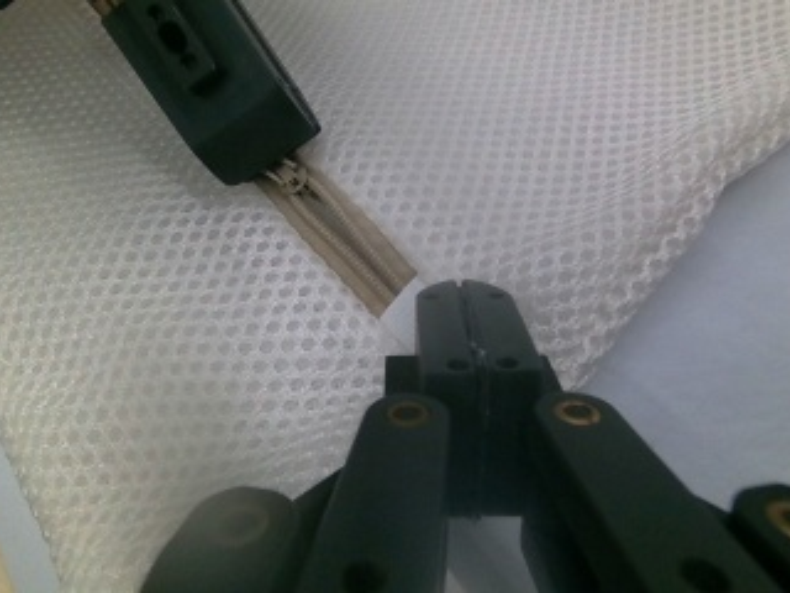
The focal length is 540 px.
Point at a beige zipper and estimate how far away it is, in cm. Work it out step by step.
Pixel: (351, 248)
Endpoints: (316, 251), (359, 210)
Size in the image = sqrt((359 - 316)^2 + (251 - 210)^2) = 59 px
Actual size: about 1.2 cm
Distance = focal length * actual size / size in the image = 540 * 1.2 / 59 = 11.0 cm
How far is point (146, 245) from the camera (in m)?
0.104
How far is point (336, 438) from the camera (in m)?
0.089
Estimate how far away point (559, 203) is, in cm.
10.9
